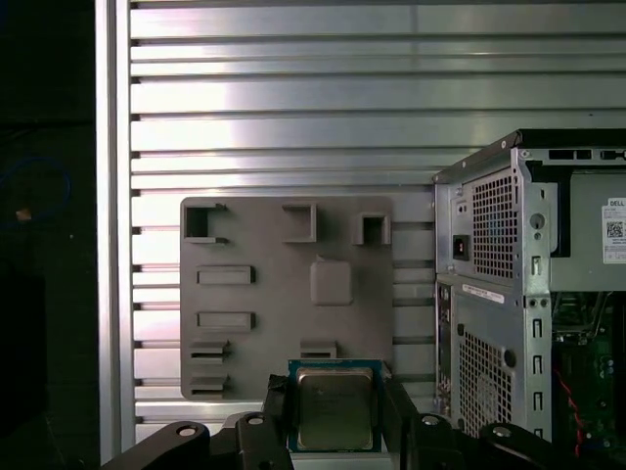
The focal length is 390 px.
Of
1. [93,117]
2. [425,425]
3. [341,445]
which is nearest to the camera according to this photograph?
[425,425]

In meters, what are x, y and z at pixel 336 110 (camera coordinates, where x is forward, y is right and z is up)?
(0.406, 0.025, 0.136)

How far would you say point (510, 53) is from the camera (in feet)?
1.33

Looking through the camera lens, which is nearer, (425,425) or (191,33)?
(425,425)

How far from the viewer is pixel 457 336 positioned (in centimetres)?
33.8

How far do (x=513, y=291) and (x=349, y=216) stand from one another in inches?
7.37

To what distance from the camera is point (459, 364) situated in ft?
1.09

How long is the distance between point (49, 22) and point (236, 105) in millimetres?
1269

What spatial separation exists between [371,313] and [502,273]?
0.482 feet

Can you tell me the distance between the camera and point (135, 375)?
40.4 centimetres

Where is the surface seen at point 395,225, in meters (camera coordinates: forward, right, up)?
(0.406, 0.086, 0.015)

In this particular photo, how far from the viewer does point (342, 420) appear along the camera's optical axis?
0.15 metres

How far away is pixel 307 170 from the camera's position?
40.6 cm

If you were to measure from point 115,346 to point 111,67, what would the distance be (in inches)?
11.65

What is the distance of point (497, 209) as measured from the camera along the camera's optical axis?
0.29 metres

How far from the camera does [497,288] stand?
273mm

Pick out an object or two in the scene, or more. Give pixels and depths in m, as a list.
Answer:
- grey holder plate [265,295]: 0.396 m
- open computer case [499,295]: 0.261 m
- cpu [335,405]: 0.148 m

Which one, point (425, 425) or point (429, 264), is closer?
point (425, 425)
